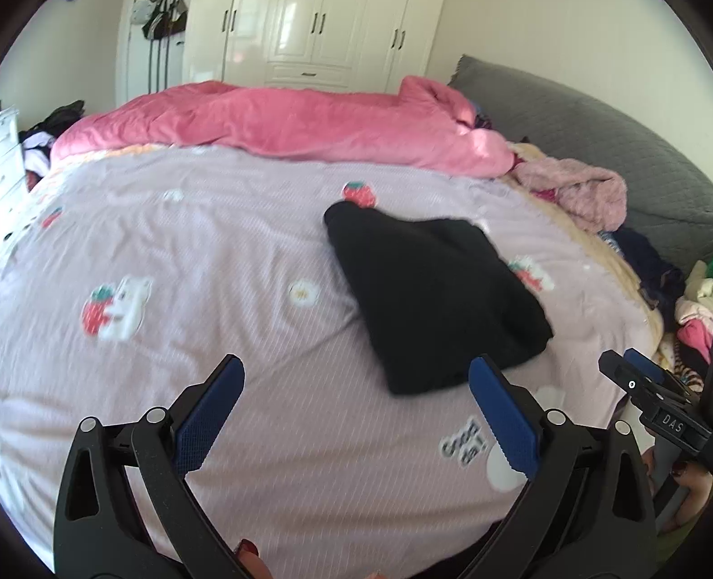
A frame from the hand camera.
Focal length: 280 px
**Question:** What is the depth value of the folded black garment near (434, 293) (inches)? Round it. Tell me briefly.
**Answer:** The folded black garment near (434, 293) lies at roughly 9 inches from the camera.

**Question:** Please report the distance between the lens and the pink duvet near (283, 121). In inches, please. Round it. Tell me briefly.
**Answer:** From where the picture was taken, the pink duvet near (283, 121) is about 20 inches away.

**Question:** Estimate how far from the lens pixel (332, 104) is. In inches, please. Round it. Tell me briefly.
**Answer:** Along the camera's viewing axis, pixel (332, 104) is 21 inches out.

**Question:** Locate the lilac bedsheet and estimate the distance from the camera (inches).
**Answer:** (183, 266), 11 inches

